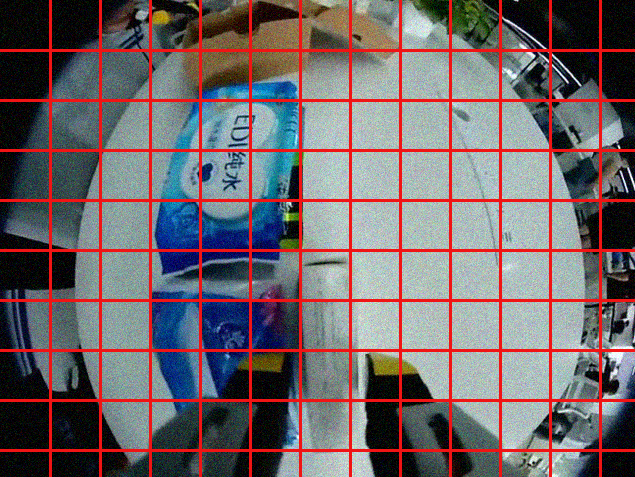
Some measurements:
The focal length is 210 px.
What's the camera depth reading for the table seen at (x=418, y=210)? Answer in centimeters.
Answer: 18.3
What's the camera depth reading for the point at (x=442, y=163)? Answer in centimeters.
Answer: 19.9
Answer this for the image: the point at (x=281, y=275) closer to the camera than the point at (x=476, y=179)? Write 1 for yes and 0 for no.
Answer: 1
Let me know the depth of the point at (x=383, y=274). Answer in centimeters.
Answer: 16.9
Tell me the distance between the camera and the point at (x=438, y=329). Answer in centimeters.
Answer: 16.7
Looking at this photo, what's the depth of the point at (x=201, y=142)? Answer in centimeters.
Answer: 13.2
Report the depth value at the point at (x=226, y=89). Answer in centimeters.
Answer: 13.6
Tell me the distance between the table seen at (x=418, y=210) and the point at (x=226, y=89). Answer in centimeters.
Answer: 22.3
